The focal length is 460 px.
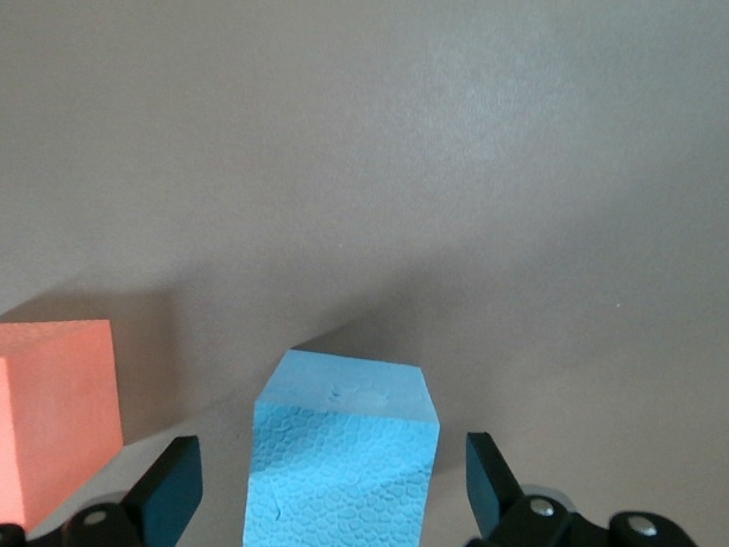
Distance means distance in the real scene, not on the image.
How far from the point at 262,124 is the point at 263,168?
0.060 feet

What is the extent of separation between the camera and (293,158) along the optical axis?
7.71 inches

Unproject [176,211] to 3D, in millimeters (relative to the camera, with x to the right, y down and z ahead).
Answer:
(-81, -27, 199)

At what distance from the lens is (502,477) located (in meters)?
0.119

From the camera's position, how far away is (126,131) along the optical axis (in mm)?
196

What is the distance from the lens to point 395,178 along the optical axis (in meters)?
0.196

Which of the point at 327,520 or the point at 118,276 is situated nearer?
the point at 327,520

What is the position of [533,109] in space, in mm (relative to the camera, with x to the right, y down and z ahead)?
(71, -69, 192)

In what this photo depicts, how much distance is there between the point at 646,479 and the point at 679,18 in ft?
0.657

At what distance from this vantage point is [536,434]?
0.678 feet

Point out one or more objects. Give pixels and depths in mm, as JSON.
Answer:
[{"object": "blue block", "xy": [340, 465], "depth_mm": 142}]

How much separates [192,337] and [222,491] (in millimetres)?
74

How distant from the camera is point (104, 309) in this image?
20.4cm

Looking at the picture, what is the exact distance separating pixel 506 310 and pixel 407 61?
0.114 metres

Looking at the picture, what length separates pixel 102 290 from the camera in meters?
0.203

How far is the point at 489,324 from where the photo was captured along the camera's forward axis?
20.2 cm
